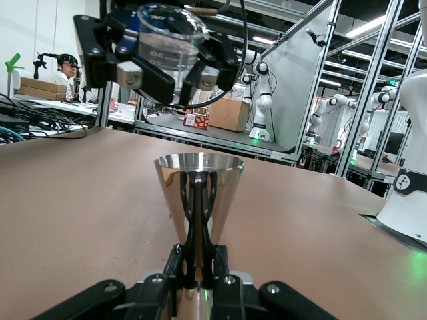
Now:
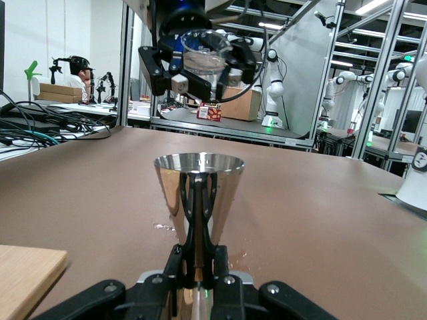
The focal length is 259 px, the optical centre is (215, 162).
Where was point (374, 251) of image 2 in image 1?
[351, 279]
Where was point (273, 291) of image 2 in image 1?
on the gripper
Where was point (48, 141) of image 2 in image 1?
[12, 137]
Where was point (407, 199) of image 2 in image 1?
[387, 222]
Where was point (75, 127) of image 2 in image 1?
[49, 124]
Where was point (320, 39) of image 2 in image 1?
[310, 56]
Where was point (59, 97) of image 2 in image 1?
[40, 93]
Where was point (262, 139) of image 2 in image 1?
[248, 150]
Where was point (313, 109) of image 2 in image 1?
[300, 123]
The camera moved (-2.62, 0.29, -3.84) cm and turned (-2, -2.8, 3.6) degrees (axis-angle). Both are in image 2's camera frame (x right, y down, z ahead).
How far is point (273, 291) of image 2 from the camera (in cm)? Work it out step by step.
Match in image 1: it moves with the camera, so can't triangulate
Estimated depth ≈ 10.7 cm
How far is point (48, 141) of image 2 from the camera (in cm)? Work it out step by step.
Match in image 1: (12, 137)
Lens distortion: small
Corrected for the turn = (12, 137) rotated by (2, 2.8, -3.6) degrees = (30, 141)
Shift in x = 30 - 48 = -18 px
Pixels from centre = 30 - 215 = -185 px
Depth = (focal length * move right - pixels from centre * move ahead) / shift = (259 * (-2.62) - (-185) * (-3.84)) / (-18) = (-678.58 - 710.4) / (-18) = -1388.98 / (-18) = 77.2 cm
